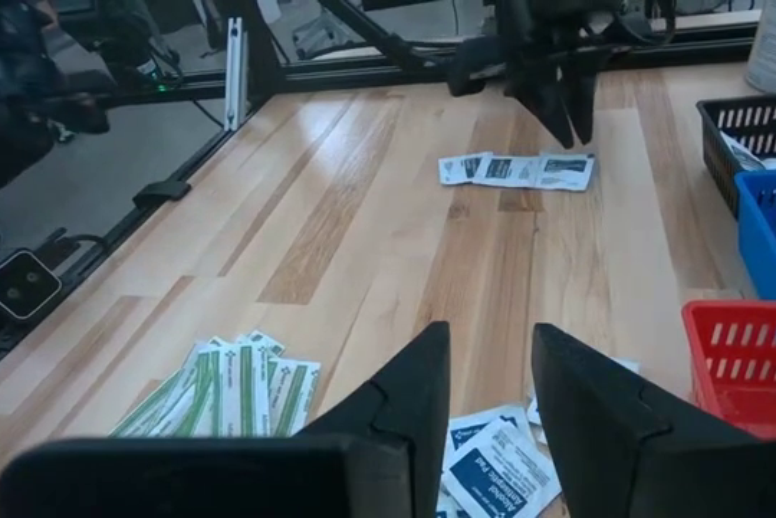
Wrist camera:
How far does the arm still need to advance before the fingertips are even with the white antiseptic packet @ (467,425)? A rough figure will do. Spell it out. Eleven centimetres.
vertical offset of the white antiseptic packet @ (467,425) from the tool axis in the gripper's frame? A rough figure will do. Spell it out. Down twelve centimetres.
